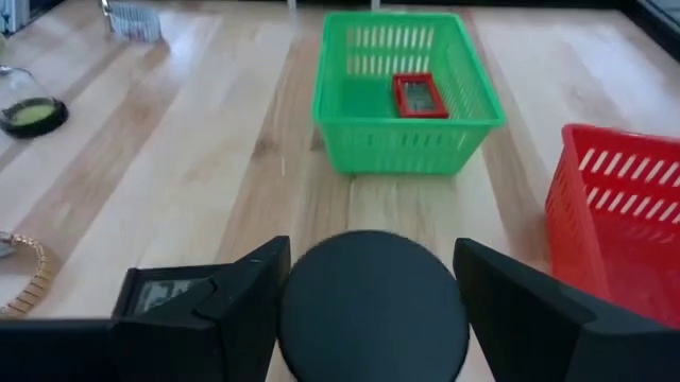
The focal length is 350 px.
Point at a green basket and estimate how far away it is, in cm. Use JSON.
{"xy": [378, 46], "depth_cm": 31.3}
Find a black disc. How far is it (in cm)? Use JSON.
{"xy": [374, 322], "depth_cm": 7.9}
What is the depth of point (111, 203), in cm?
23.2
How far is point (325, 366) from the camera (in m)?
0.073
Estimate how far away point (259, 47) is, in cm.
37.5
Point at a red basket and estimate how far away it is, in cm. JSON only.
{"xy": [612, 208], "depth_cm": 21.3}
